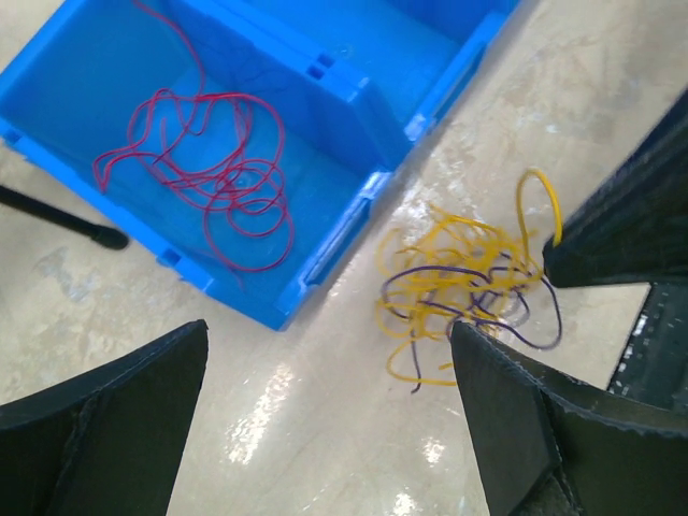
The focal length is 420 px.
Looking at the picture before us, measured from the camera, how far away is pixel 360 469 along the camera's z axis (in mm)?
321

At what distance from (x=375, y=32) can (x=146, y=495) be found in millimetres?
391

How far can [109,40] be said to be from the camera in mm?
303

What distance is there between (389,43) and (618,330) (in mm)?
311

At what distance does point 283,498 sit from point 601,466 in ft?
1.03

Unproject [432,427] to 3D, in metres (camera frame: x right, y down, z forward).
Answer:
(0.063, 0.128, 0.323)

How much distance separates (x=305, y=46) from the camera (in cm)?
26.0

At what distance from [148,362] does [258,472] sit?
26.3cm

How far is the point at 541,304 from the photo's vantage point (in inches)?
13.15

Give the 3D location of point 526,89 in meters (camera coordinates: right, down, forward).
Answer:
(0.154, -0.151, 0.365)

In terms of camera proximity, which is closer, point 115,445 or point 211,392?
point 115,445

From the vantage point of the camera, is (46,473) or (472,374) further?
(472,374)

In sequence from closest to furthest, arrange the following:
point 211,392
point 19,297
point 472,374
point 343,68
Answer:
point 472,374 < point 343,68 < point 211,392 < point 19,297

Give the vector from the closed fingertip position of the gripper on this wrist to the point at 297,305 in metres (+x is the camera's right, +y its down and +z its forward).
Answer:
(-0.029, 0.007, 0.145)

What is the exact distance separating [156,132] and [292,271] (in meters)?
0.18

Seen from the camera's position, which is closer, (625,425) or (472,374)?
(625,425)

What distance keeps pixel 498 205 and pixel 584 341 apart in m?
0.13

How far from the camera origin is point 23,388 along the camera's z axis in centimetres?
34.7

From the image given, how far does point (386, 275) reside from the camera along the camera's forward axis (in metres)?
0.34

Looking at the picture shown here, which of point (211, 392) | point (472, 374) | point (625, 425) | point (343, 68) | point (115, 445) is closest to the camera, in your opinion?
point (625, 425)

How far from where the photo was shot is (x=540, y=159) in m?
0.35

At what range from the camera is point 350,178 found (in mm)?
355

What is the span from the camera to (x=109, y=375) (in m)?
0.09

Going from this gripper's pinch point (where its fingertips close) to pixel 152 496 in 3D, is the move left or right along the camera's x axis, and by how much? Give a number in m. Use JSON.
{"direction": "left", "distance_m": 0.042}

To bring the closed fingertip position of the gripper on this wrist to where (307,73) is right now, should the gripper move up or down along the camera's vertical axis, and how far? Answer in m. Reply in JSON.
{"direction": "up", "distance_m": 0.140}

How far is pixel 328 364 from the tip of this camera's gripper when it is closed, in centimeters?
19.7

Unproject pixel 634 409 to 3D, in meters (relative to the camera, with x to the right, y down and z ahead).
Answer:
(0.052, 0.027, 0.075)
